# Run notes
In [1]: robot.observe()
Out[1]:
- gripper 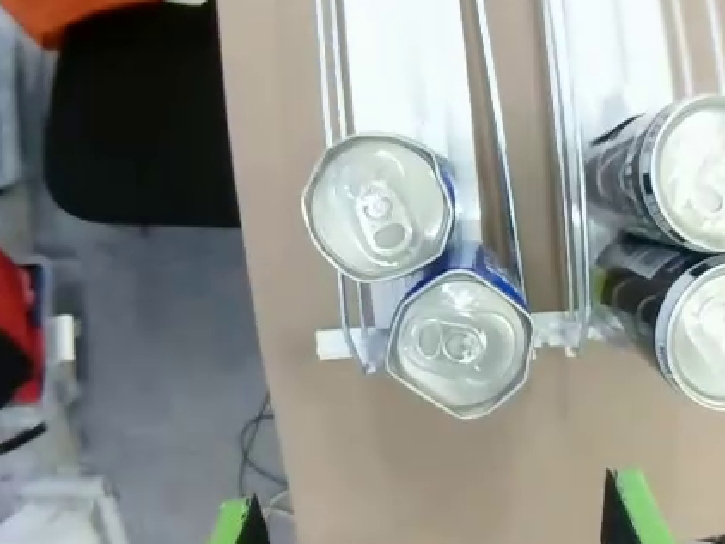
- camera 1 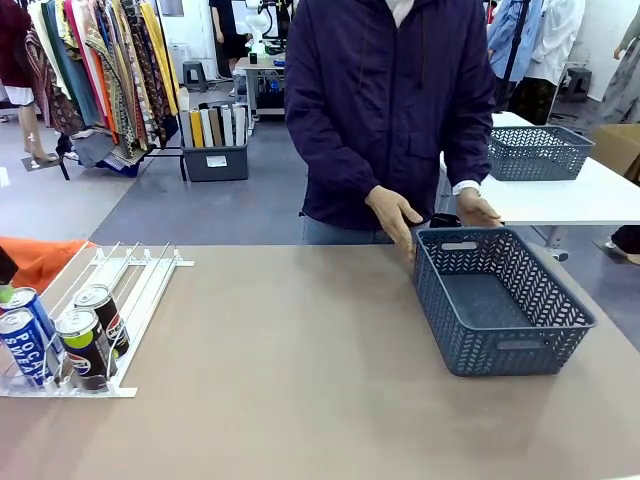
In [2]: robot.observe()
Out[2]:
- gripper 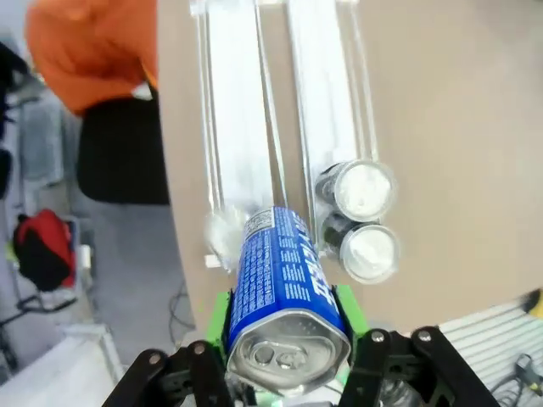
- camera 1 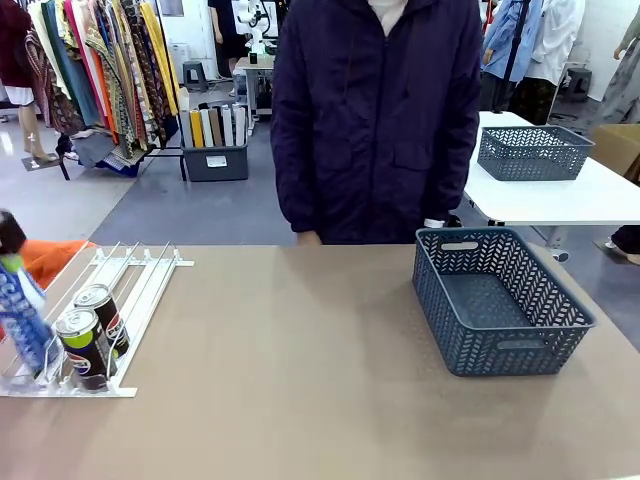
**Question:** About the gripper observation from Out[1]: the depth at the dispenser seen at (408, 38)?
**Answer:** 13.2 inches

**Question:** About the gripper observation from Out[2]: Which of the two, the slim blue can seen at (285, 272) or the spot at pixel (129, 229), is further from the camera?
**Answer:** the spot at pixel (129, 229)

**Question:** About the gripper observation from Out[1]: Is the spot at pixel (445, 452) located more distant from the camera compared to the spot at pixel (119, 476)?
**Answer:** no

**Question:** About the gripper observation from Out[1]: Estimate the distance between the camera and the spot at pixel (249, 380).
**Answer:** 53.8 inches

